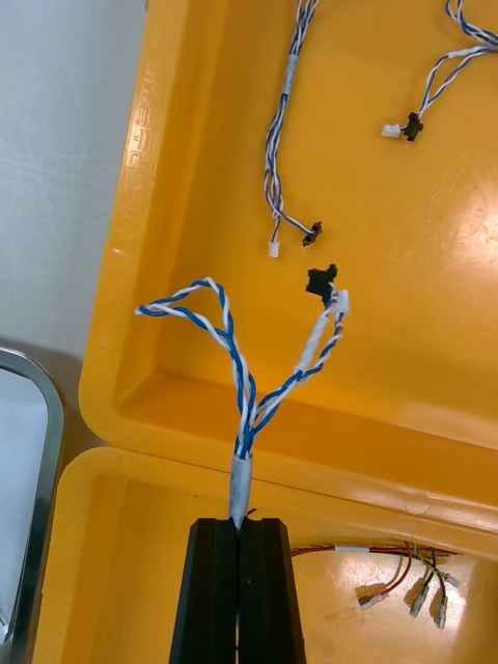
What is the depth value of the spot at x=331, y=512, in centimetres? Reply in plain English. -> The camera is 20 centimeters from the spot at x=331, y=512.
Which one is deeper in the image, the spot at x=118, y=488 or the spot at x=343, y=19? Reply in plain English. -> The spot at x=118, y=488 is farther.
Camera-to-spot at x=97, y=653 range, in centimetres? Reply in plain English. -> Depth: 30 centimeters.
